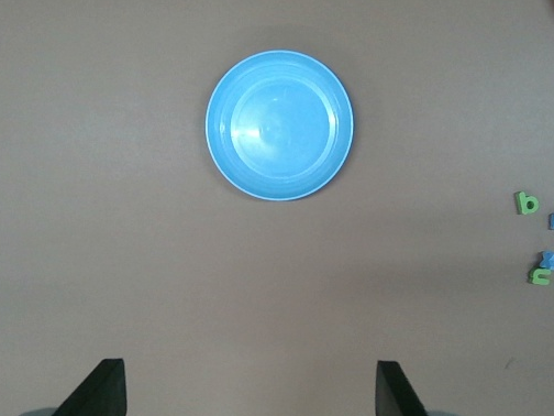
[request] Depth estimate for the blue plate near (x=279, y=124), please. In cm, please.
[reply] Close to 58.9 cm.
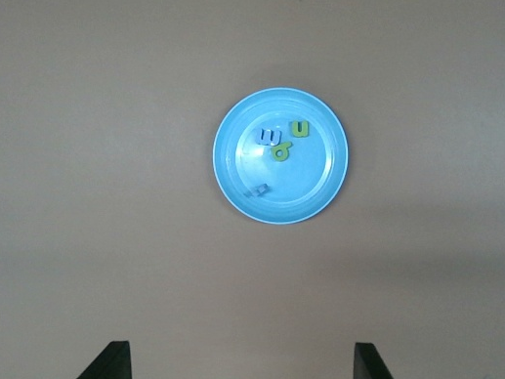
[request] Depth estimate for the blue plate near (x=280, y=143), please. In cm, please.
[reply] Close to 57.0 cm.
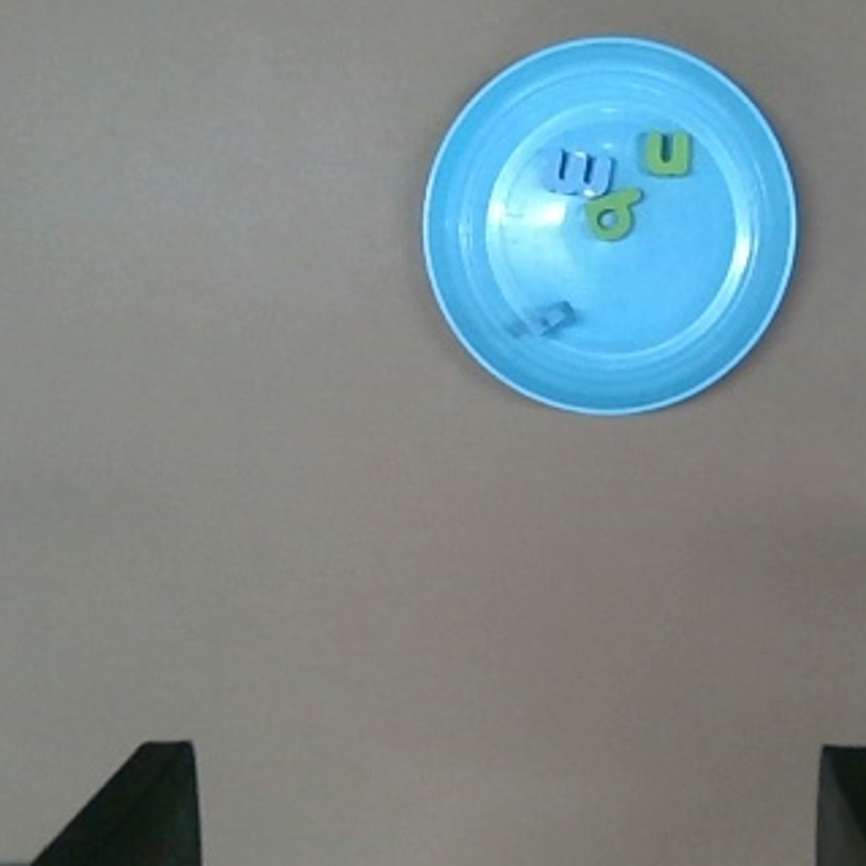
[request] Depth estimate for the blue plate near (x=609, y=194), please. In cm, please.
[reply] Close to 57.3 cm.
